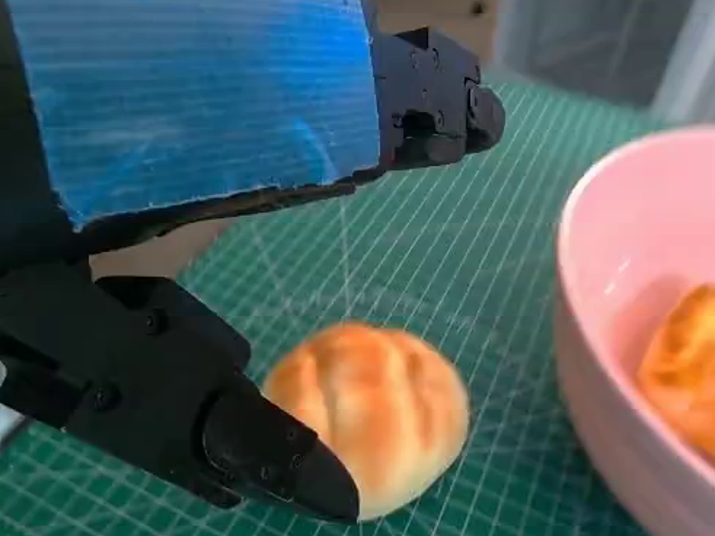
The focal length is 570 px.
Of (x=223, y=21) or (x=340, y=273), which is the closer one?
(x=223, y=21)

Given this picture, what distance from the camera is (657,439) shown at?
0.425 ft

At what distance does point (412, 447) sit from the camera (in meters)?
0.185

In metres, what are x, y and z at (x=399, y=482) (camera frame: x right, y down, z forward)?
(0.014, 0.069, 0.183)

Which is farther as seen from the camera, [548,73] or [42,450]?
[548,73]

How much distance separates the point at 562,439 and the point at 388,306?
100 mm

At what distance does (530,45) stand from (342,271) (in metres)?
1.770

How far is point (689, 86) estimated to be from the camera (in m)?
1.374

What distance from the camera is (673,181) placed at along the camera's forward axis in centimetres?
23.7

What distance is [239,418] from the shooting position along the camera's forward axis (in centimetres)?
9.1

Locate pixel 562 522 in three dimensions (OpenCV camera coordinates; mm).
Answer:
(76, 95, 207)

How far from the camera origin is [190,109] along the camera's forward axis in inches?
2.47

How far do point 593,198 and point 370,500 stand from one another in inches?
5.19

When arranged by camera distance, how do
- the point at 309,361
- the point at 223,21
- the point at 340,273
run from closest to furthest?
the point at 223,21, the point at 309,361, the point at 340,273

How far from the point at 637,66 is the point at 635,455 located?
1623 millimetres

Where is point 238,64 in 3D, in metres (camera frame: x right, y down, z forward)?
(-0.014, -0.023, 0.066)

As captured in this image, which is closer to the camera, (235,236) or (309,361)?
(309,361)

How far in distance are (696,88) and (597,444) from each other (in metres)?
1.540

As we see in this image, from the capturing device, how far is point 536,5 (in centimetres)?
171.5

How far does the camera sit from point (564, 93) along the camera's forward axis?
43.3 cm

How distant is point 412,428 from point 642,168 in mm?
140

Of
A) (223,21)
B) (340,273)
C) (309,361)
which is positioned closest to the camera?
(223,21)

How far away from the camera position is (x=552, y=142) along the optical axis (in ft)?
1.265
